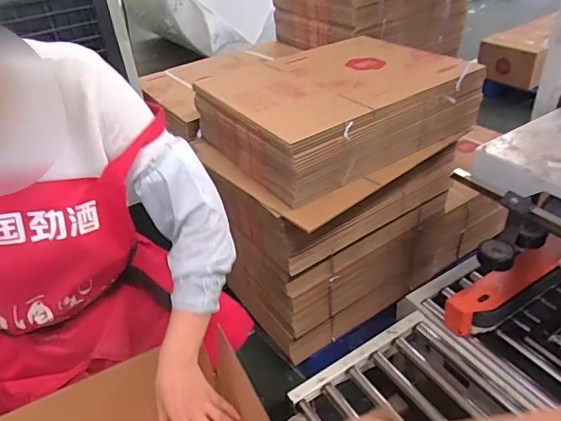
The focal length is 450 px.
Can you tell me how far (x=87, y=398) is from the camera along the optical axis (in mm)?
947

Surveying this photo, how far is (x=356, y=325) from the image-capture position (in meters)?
1.742

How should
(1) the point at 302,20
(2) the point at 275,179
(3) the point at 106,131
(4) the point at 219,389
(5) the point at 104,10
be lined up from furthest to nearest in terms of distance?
(1) the point at 302,20 → (5) the point at 104,10 → (2) the point at 275,179 → (4) the point at 219,389 → (3) the point at 106,131

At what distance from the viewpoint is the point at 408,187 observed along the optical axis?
1.498 metres

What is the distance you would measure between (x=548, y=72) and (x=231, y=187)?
3.168 feet

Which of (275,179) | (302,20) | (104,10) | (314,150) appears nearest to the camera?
(314,150)

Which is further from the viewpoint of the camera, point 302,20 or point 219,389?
point 302,20

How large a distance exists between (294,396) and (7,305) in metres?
0.731

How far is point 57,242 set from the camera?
1.895 ft

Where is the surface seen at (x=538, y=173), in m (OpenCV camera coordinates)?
(0.586, -0.083, 1.030)

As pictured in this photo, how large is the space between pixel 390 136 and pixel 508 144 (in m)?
0.292

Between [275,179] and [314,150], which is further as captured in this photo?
[275,179]

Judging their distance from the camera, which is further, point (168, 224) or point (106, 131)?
point (168, 224)

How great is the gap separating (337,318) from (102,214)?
3.919 ft

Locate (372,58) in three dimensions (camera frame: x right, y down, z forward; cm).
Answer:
(30.0, -49.6, 148.0)

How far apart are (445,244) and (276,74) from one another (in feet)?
3.340

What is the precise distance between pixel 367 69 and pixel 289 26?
0.824 meters

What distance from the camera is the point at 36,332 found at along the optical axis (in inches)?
27.73

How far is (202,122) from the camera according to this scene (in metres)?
1.502

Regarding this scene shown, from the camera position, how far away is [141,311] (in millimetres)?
802

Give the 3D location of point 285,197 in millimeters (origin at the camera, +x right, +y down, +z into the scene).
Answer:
(12, -35, 1196)

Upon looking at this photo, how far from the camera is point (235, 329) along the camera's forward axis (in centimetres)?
96.3

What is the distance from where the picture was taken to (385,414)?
45.0 cm
